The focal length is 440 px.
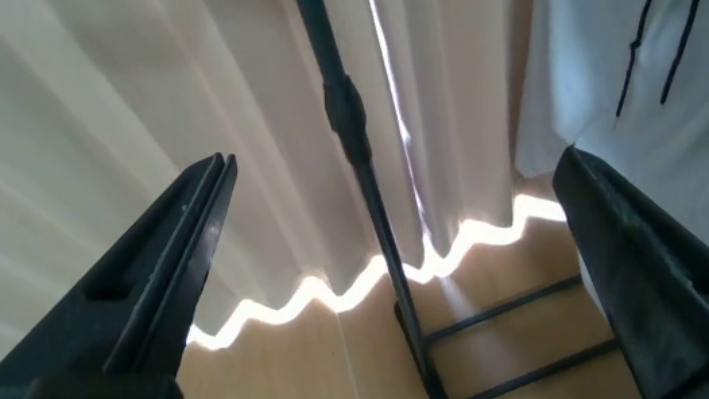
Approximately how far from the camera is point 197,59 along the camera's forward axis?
549 millimetres

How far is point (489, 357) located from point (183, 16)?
2.860ft

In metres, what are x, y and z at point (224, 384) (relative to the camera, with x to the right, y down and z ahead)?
(-0.298, 0.425, 1.020)

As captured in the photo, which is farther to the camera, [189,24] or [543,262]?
[543,262]

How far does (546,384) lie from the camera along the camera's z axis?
905mm

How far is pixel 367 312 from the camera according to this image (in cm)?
103.5

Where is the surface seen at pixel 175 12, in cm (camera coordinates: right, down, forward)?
(-20.5, -21.5, 49.8)

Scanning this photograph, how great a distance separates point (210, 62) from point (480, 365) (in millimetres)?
814

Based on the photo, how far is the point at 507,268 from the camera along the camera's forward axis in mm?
1048

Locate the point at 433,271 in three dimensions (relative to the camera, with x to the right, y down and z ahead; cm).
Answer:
(19.2, 17.4, 106.6)

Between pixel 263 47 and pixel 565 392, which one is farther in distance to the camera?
pixel 565 392

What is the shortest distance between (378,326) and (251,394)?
32.0 centimetres

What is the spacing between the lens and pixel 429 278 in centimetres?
107.1

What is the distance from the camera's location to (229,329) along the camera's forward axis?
105.7 centimetres

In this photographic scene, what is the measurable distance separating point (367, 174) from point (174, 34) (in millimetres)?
293

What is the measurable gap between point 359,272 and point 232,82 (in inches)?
23.19

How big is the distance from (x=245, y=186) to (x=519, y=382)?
27.10 inches

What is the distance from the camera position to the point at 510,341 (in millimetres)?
961

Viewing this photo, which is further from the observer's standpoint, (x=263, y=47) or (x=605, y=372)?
(x=605, y=372)

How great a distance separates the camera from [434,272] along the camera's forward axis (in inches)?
42.06

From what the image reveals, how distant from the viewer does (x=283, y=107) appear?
636mm
